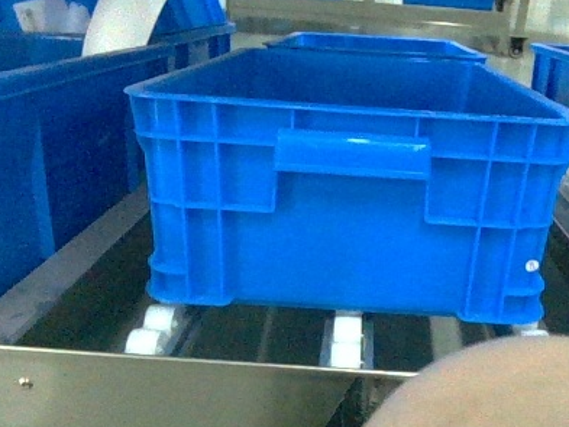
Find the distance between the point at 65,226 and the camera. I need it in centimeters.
53 cm
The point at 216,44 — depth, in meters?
0.94 m
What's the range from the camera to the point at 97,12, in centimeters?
80 cm
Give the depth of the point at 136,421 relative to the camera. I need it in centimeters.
40 cm
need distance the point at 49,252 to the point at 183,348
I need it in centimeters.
14 cm
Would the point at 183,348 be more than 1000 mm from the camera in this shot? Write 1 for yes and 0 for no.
0
